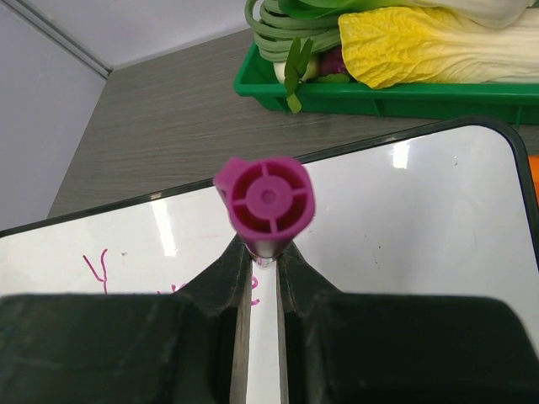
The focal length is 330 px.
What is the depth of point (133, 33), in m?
0.686
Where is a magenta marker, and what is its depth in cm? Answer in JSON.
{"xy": [266, 194], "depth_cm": 6.0}
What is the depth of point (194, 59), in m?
0.605
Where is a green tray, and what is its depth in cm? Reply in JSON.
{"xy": [511, 103], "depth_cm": 25.3}
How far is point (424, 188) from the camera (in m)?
0.183
